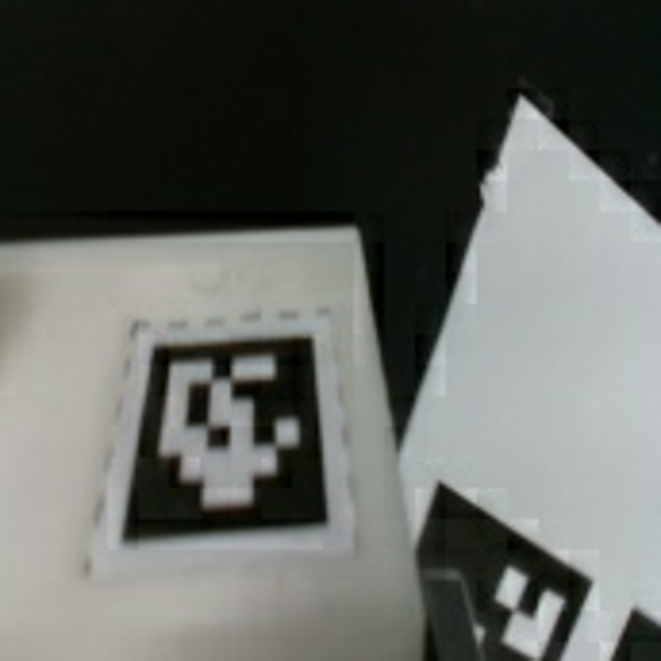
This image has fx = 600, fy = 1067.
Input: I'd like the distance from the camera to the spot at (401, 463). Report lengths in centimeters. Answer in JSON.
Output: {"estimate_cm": 14.4}
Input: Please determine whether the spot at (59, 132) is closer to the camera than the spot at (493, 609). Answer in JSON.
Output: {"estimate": true}
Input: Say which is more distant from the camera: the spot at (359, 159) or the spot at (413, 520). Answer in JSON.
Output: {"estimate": "spot at (413, 520)"}
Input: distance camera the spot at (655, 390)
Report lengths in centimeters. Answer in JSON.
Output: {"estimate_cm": 15.2}
